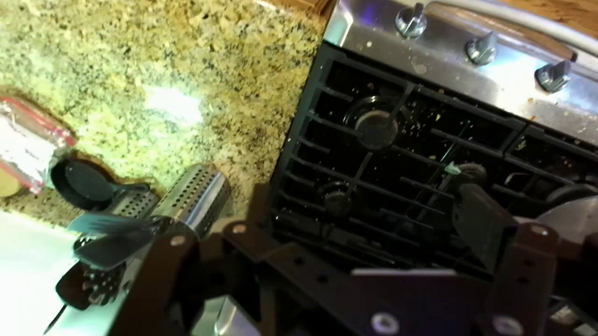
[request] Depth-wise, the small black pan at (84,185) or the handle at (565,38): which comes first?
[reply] The handle
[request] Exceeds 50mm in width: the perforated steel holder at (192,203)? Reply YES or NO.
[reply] YES
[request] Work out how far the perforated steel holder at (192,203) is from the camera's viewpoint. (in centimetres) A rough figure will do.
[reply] About 68cm
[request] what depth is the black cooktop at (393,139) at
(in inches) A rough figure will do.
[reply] About 27in
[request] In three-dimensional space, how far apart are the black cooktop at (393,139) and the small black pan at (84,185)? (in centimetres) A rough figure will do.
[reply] About 76cm
